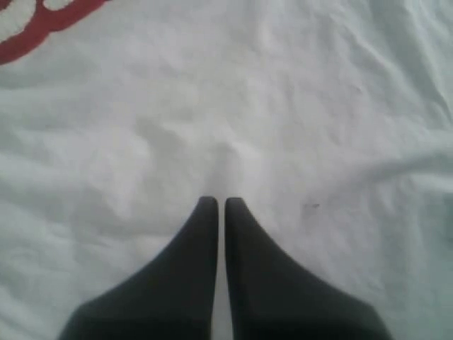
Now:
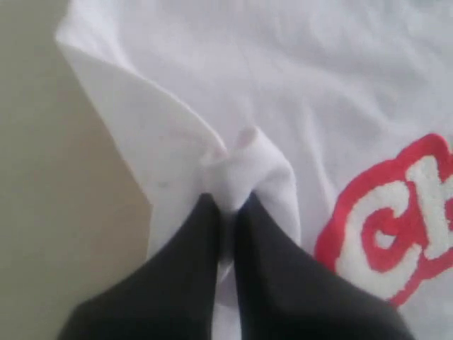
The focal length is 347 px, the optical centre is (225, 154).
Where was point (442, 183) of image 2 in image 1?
out of view
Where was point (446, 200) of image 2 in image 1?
out of view
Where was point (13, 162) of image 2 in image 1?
out of view
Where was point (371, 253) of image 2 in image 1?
out of view
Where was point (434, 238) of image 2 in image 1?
out of view
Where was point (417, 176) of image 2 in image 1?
out of view
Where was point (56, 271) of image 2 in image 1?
out of view
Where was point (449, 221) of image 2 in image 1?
out of view
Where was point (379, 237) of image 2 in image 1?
out of view
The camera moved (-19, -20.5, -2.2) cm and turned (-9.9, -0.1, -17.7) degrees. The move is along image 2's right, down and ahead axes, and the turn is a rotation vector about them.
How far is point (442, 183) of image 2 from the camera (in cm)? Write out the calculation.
In image 1: out of view, so can't triangulate
Depth ≈ 20.7 cm
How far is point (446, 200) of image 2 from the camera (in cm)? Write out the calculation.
In image 1: out of view, so can't triangulate
Depth ≈ 20.9 cm
